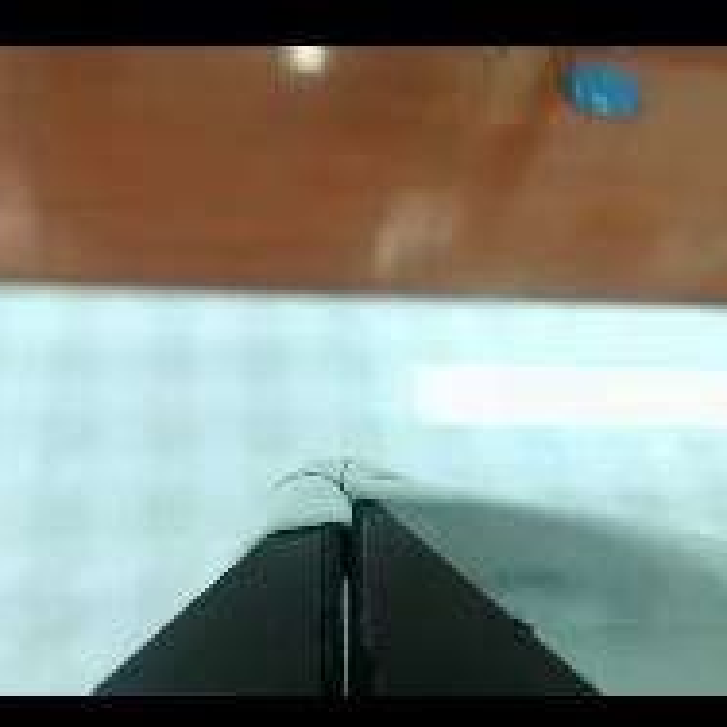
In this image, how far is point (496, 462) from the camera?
76.1 centimetres

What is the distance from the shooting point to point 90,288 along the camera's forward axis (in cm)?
79.8

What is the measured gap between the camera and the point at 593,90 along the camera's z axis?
3.762ft

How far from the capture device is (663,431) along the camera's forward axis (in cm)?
81.5

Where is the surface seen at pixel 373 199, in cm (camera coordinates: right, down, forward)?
(1.0, -16.6, 94.3)

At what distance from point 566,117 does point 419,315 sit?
0.399 m

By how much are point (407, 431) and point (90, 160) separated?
0.417 metres

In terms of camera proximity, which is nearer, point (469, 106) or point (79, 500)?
point (79, 500)

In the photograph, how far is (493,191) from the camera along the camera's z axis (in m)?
0.987

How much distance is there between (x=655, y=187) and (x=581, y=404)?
0.352m

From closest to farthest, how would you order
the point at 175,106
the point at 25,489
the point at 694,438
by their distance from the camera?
the point at 25,489, the point at 694,438, the point at 175,106

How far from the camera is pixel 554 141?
106.7 centimetres

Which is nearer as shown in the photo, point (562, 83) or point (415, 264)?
point (415, 264)

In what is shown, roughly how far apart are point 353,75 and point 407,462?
53.1 cm

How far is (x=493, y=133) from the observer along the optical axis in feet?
3.458

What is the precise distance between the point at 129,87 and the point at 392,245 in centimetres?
33.9

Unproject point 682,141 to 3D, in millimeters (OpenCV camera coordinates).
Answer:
(380, -265, 1115)

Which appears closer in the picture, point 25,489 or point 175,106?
point 25,489

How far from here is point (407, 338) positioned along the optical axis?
82.8cm

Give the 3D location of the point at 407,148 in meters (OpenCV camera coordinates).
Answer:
(0.048, -0.232, 1.008)

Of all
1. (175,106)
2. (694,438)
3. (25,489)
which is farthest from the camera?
(175,106)

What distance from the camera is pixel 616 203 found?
1.014m

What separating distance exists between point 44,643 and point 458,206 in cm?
58.6
